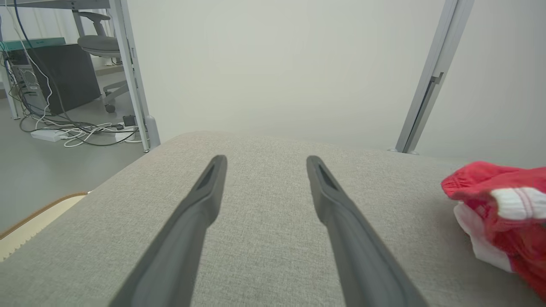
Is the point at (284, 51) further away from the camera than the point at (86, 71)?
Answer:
Nope
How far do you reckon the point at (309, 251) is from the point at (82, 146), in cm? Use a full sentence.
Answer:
The distance of the point at (309, 251) from the point at (82, 146) is about 141.8 cm.
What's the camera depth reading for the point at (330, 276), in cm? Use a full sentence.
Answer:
The point at (330, 276) lies at roughly 19.7 cm from the camera.
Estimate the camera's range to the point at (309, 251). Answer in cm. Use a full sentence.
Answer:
From where the picture was taken, the point at (309, 251) is about 21.9 cm away.
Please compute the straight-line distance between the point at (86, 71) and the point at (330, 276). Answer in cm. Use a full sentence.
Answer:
The straight-line distance between the point at (86, 71) and the point at (330, 276) is 227.0 cm.
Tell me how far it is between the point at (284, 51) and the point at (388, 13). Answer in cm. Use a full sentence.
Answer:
As the crow flies, the point at (284, 51) to the point at (388, 13) is 30.5 cm.
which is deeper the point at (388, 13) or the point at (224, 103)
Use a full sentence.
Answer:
Of the pair the point at (388, 13) and the point at (224, 103), the one farther out is the point at (224, 103).
